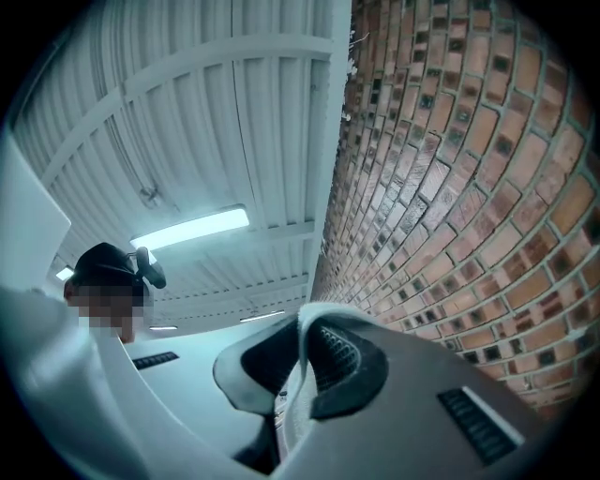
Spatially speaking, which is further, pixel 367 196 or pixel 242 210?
pixel 242 210

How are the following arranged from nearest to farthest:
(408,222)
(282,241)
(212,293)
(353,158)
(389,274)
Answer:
1. (408,222)
2. (389,274)
3. (353,158)
4. (282,241)
5. (212,293)

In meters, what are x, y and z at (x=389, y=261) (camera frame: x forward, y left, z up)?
(0.551, -0.368, -0.074)

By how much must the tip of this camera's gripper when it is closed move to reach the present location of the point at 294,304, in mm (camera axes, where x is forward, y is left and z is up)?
(3809, 242, -1695)

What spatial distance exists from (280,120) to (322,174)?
1.810 feet

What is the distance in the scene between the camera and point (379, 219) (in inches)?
22.47

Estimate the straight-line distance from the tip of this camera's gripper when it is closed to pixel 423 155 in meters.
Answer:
0.513

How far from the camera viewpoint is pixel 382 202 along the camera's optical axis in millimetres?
525

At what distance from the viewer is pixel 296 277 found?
2.911 m

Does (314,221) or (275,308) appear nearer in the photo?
(314,221)

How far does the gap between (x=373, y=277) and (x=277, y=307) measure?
3.722 meters

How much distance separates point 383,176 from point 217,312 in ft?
15.142

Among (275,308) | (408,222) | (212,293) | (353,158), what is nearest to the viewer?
(408,222)

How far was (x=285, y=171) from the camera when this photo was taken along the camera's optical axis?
122.3cm

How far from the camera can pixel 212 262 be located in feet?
6.142

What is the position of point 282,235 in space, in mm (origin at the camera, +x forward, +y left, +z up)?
(1666, 246, 96)

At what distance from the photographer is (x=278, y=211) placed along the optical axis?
1555mm

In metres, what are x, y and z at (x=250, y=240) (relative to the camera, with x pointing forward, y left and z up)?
(1.604, 0.618, 0.040)

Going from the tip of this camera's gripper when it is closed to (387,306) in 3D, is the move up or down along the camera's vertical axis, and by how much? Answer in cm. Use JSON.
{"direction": "down", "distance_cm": 24.8}

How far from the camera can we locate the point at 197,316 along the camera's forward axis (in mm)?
3370

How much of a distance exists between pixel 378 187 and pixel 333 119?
1.830 feet

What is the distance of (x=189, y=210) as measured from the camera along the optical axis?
1196mm

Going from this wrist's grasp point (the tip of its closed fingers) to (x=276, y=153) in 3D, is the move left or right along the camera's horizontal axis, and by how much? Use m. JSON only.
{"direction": "left", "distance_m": 0.226}

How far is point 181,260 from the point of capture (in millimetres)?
1422

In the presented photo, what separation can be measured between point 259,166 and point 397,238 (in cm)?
118.4

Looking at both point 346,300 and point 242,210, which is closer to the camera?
point 242,210

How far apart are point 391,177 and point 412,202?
0.128 m
